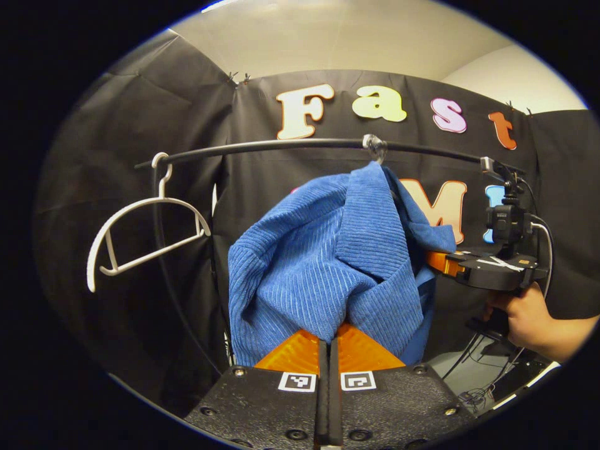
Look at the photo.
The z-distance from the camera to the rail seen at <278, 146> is 11 in.
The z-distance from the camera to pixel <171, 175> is 21 in.
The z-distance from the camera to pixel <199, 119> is 23 in.
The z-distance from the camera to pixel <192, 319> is 26 in.
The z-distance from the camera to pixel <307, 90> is 29 in.
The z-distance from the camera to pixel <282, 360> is 3 in.
